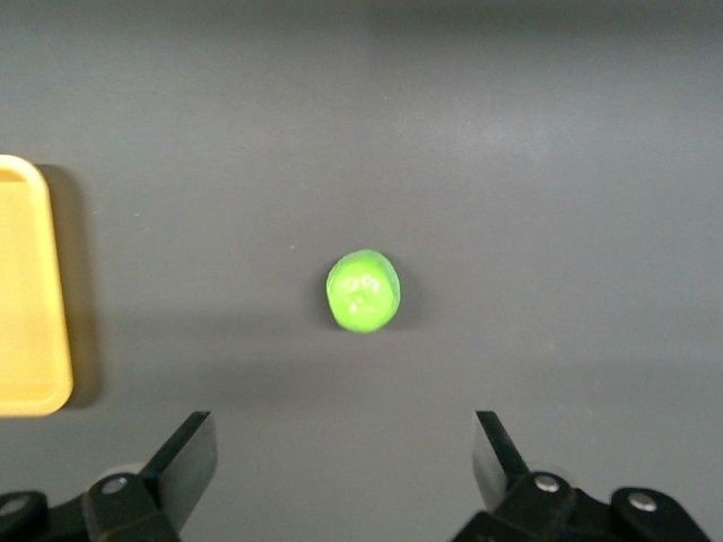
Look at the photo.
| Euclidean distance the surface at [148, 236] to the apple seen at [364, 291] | 24.0 centimeters |
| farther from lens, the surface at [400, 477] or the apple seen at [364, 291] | the surface at [400, 477] |
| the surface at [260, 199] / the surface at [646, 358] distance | 44.6 centimeters |
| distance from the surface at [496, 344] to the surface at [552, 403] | 9.5 centimeters |
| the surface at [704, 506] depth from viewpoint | 49.8 centimeters |
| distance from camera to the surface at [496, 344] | 46.9 centimeters |
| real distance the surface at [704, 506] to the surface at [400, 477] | 35.0 centimeters |
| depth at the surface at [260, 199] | 44.6 centimeters |
